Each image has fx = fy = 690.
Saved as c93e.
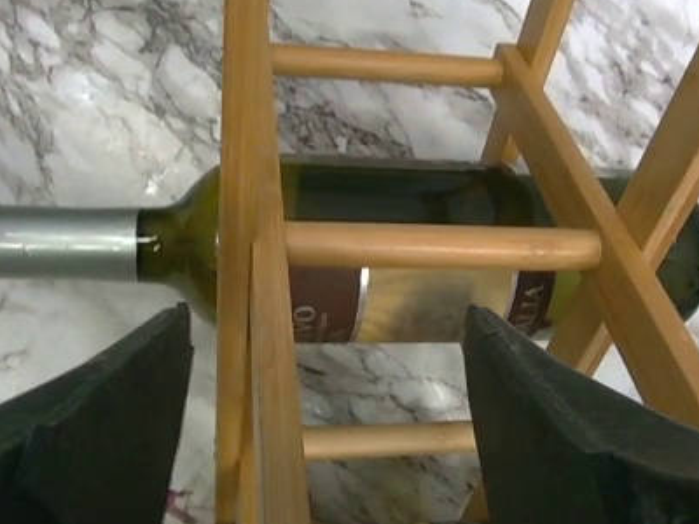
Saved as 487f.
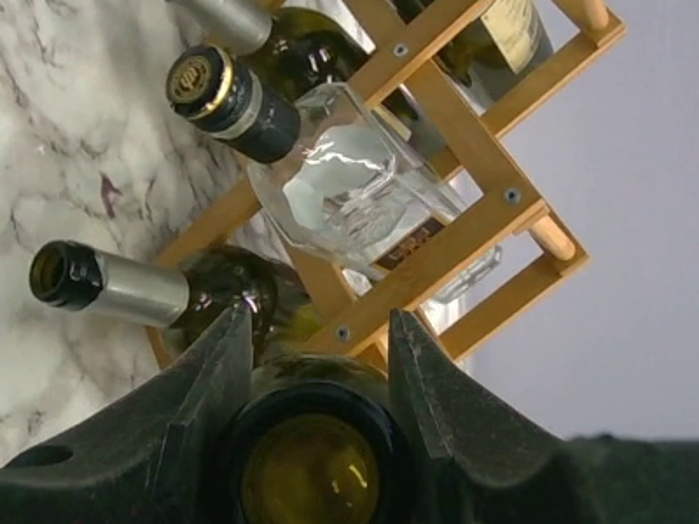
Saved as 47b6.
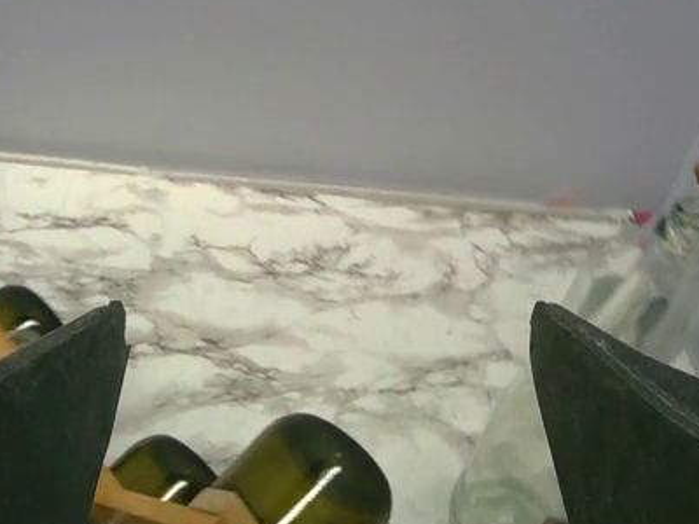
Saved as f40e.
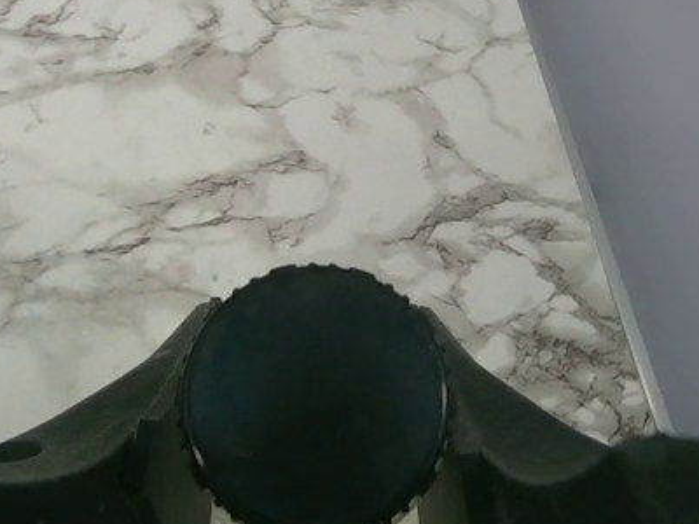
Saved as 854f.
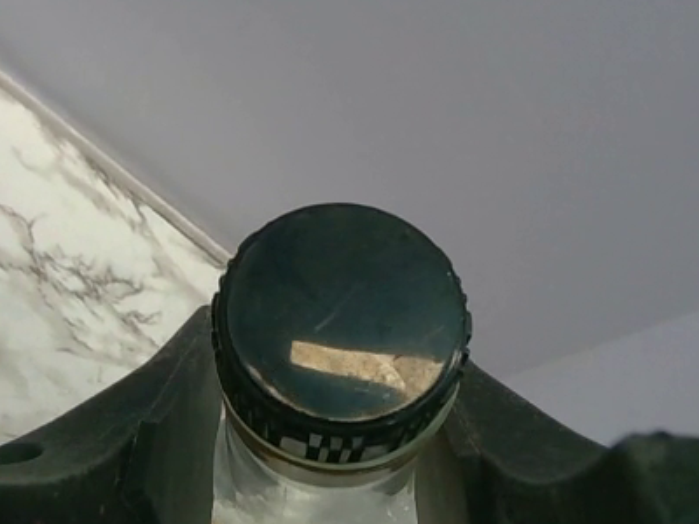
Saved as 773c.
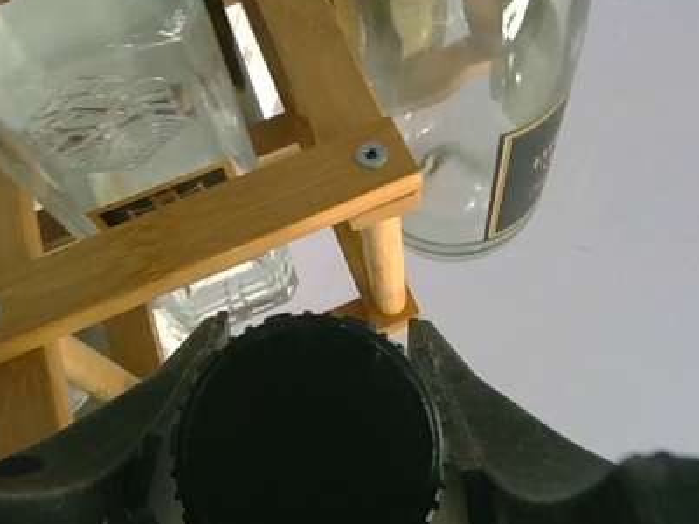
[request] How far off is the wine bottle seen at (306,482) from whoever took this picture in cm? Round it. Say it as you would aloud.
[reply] nine centimetres
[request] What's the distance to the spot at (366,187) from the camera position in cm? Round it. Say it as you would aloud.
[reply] seventeen centimetres
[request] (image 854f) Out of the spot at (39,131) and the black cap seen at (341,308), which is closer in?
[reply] the black cap seen at (341,308)
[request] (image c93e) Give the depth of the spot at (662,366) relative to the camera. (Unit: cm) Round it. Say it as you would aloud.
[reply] eighteen centimetres
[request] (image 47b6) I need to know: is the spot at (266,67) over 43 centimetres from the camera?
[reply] yes
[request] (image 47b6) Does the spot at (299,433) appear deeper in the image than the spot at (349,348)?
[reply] no
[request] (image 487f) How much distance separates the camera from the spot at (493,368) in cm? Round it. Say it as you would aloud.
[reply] ninety-six centimetres
